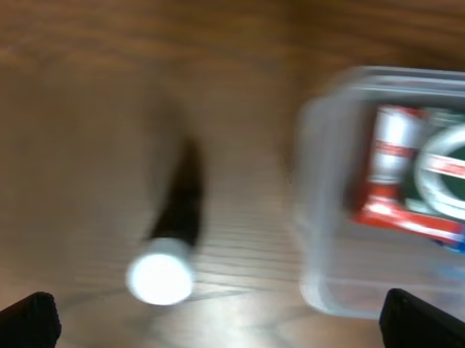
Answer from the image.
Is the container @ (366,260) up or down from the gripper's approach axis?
down
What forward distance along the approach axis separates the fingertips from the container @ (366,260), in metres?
0.16
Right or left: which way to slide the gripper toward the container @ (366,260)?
right
